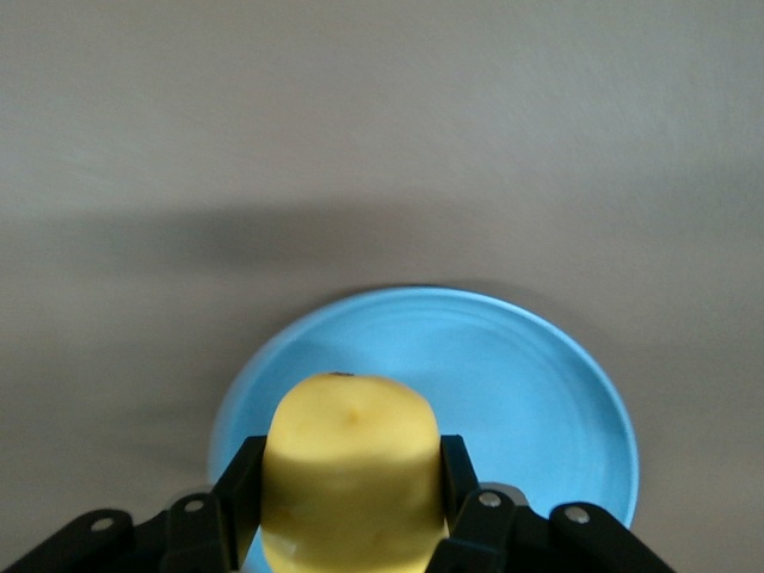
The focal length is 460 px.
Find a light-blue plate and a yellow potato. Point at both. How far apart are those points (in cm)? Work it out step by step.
Light-blue plate: pixel (507, 382), depth ~ 20.4 cm
Yellow potato: pixel (351, 460), depth ~ 12.4 cm
Offset across the image ~ 6.3 cm
Depth offset = 20.4 - 12.4 = 8.0 cm
Straight-line distance = sqrt(offset across the image**2 + depth offset**2) = sqrt(6.3**2 + 8.0**2) = 10.2 cm
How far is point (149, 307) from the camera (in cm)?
21.4
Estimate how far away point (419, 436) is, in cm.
13.2
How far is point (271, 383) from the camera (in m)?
0.20
